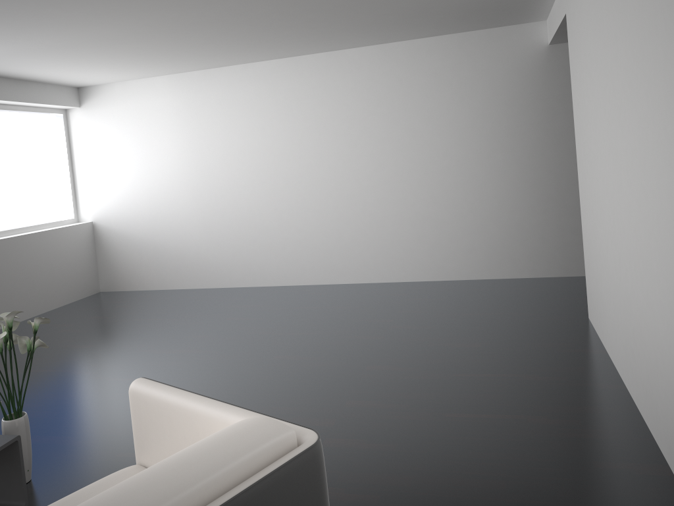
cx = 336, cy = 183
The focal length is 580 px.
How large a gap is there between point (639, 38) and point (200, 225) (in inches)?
210

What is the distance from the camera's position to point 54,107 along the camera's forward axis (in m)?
6.78

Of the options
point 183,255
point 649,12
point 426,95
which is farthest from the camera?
point 183,255

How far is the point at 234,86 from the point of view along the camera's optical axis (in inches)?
255

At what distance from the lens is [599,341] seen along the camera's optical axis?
150 inches

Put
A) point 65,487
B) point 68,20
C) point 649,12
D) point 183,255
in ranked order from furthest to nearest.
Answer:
1. point 183,255
2. point 68,20
3. point 65,487
4. point 649,12

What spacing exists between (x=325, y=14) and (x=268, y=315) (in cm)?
267

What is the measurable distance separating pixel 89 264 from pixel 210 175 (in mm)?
1891

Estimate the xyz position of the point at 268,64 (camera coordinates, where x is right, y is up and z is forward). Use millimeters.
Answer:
(-748, 1299, 6361)

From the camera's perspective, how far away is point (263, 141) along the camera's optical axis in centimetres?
643

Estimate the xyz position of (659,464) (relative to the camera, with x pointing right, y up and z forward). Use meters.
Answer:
(1.31, -1.14, 2.36)

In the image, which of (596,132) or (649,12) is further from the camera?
(596,132)

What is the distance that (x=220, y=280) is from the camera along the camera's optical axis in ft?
21.9

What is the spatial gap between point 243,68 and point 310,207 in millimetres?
1709

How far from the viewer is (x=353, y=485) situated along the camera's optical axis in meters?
2.41

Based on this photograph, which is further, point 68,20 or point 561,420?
point 68,20

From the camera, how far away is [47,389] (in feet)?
12.7

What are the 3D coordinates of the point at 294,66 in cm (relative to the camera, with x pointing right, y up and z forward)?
(-46, 126, 628)

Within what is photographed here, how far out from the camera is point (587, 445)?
2.55 metres

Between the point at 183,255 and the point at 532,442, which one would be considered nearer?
the point at 532,442

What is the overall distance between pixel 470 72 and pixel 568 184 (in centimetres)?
145

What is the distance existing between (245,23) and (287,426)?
3733 mm

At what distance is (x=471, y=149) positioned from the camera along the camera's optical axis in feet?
19.2
